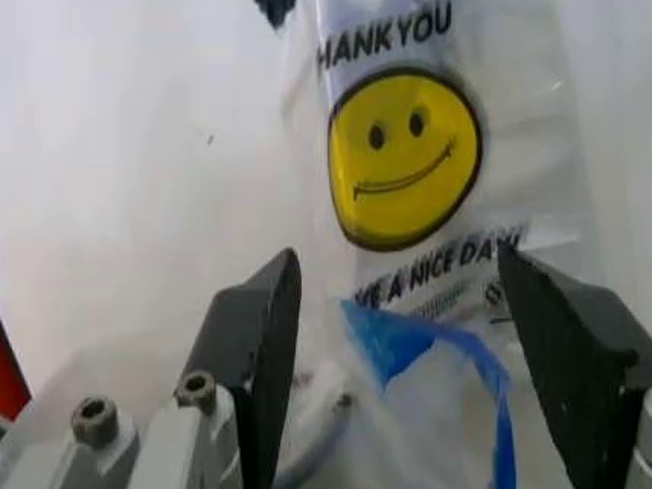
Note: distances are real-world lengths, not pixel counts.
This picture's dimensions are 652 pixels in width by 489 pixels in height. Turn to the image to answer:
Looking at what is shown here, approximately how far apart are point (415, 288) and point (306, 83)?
0.18m

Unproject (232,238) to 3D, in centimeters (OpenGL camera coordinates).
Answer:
(-11.3, 0.5, -60.4)

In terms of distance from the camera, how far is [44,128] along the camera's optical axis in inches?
27.45

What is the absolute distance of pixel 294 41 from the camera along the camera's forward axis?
19.73 inches

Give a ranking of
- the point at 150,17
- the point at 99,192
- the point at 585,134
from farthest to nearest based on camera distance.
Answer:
the point at 99,192, the point at 150,17, the point at 585,134

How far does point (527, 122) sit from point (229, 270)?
1.215 ft

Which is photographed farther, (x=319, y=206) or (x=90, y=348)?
(x=90, y=348)

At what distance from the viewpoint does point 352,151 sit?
0.42 meters

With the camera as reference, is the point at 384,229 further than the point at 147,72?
No

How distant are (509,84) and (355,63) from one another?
0.426 ft

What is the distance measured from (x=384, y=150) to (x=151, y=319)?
0.42 metres

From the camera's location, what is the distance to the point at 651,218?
40.7 centimetres

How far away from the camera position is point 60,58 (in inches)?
25.66

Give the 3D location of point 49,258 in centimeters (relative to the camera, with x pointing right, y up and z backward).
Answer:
(-41.9, -1.6, -76.3)

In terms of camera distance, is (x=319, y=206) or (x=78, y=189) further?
(x=78, y=189)

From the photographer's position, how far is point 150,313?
69.9 centimetres

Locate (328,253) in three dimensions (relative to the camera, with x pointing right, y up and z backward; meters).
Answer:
(0.002, -0.007, -0.470)

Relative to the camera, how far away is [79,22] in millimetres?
623

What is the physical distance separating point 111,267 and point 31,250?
0.17 meters

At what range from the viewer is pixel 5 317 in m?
0.86

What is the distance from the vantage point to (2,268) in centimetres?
82.6

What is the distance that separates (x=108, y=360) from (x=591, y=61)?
2.317 feet

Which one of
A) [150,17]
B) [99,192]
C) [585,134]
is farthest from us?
[99,192]
